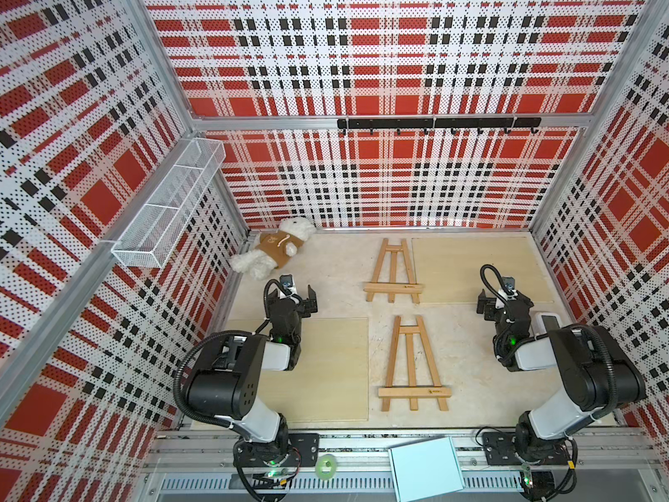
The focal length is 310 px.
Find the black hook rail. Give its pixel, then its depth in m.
(453, 123), 0.901 m
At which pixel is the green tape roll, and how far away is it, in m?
(329, 458), 0.741 m
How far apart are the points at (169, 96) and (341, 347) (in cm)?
85.3
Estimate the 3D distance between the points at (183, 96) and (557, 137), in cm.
112.0
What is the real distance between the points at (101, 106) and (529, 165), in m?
1.180
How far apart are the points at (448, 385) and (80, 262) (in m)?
0.879
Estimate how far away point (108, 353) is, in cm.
64.4
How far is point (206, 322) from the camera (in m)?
1.026
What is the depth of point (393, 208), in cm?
123.5
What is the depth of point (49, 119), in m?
0.536
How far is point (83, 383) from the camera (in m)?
0.590
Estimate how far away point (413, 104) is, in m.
0.894
